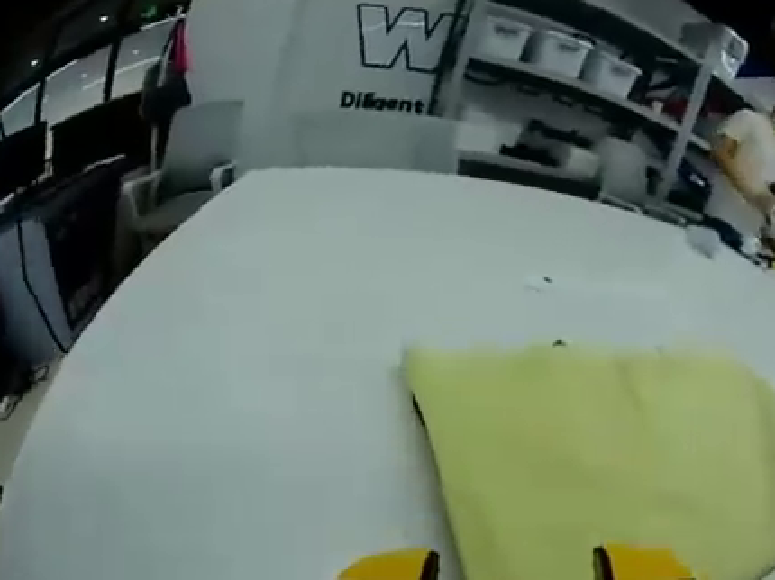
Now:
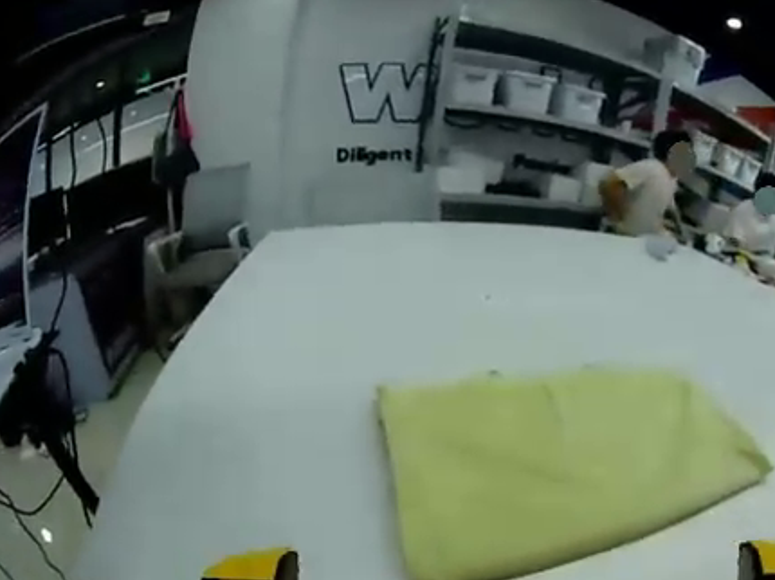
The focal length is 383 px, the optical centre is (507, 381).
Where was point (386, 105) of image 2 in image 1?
[402, 51]
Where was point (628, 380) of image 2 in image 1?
[749, 438]
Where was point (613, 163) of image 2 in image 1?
[635, 142]
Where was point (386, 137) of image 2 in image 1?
[398, 85]
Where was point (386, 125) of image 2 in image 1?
[399, 72]
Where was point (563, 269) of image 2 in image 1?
[619, 252]
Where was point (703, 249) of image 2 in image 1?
[738, 248]
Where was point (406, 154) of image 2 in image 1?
[416, 105]
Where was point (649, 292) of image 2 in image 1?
[716, 297]
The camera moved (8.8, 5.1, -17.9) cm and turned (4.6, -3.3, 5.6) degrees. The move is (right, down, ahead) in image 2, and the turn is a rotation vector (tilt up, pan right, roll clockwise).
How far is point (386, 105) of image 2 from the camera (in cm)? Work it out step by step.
Match in image 1: (402, 51)
Lens distortion: too large to triangulate
Depth ≈ 200.2 cm
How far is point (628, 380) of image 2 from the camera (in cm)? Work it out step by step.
Match in image 1: (749, 438)
Lens distortion: too large to triangulate
Depth ≈ 44.7 cm
